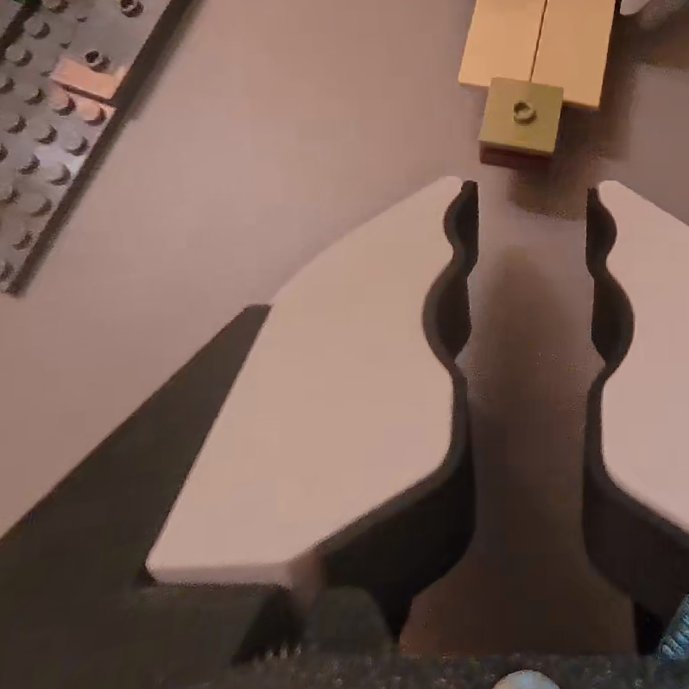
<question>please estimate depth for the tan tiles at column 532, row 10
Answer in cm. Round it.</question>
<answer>15 centimetres.</answer>
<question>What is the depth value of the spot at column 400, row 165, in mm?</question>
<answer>167 millimetres.</answer>
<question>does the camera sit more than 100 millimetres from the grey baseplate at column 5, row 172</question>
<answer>Yes.</answer>
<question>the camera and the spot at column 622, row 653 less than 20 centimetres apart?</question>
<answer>Yes.</answer>
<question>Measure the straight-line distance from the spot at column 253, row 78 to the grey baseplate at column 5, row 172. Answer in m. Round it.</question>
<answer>0.06 metres.</answer>
